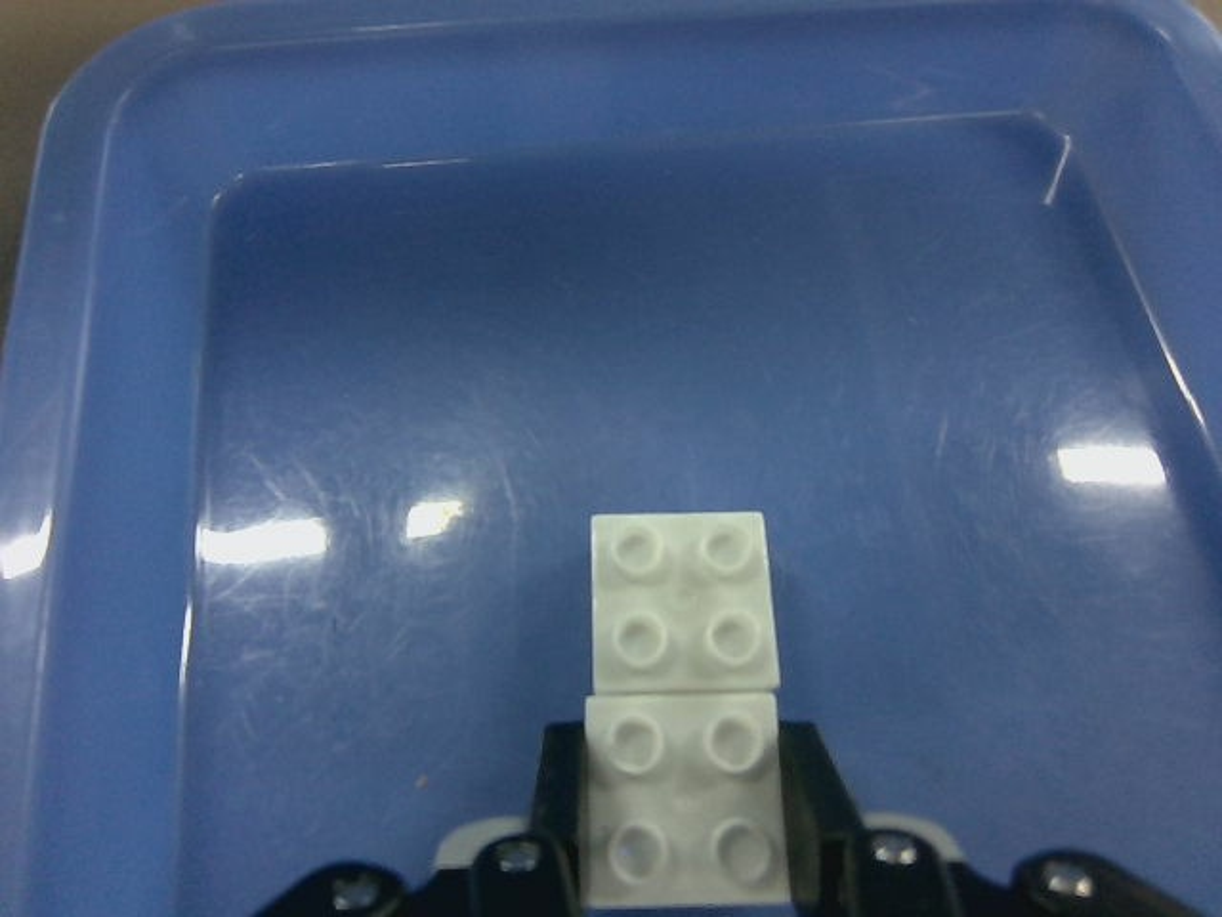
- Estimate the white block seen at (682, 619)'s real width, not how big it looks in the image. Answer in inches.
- 1.2 in.
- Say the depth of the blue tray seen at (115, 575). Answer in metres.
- 0.158 m.
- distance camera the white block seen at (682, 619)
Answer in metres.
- 0.153 m.
